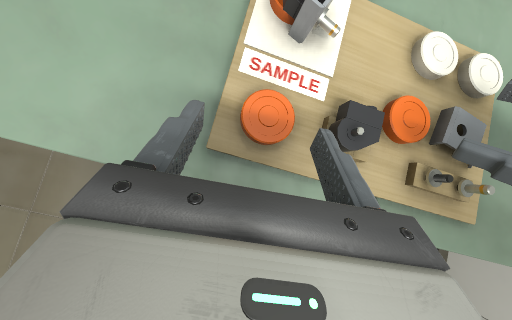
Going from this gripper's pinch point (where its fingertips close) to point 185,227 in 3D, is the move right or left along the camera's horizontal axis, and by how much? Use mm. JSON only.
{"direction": "left", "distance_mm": 22}

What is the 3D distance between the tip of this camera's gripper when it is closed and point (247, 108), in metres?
0.069

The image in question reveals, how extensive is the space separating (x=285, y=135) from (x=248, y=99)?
5.5 cm

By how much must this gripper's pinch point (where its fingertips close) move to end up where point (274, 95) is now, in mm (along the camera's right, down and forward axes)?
(16, -45, 68)

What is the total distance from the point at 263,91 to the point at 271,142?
0.184ft

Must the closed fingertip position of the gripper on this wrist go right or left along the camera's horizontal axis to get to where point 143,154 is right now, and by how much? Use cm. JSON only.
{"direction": "left", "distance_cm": 5.2}

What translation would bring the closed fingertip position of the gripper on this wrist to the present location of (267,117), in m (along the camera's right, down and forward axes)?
(0.009, -0.021, 0.065)

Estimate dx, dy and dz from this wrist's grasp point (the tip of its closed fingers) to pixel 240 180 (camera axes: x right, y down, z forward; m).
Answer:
(-0.022, 0.049, 0.081)

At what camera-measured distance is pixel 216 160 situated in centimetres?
22.8

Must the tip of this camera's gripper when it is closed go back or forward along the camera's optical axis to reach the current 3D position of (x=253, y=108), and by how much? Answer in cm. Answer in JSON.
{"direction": "forward", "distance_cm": 6.4}

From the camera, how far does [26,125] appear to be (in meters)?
0.197

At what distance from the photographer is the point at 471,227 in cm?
28.7

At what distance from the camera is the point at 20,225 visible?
83.5 centimetres

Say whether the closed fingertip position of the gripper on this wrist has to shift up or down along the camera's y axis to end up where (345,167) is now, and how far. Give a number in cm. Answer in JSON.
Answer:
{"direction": "down", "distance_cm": 2.9}

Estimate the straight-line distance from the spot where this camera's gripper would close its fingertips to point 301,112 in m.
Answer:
0.108

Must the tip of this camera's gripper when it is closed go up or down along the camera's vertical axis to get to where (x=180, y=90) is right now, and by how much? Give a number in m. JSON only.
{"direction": "up", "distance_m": 0.053}

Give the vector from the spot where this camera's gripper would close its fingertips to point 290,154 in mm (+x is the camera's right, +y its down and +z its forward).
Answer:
(37, 19, 84)

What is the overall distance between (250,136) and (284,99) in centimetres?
5.6

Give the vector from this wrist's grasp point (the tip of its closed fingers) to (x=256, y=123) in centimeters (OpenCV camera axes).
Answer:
(-0.3, -1.4, 6.3)

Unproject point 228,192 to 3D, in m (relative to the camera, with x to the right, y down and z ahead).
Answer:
(-0.009, 0.010, 0.064)
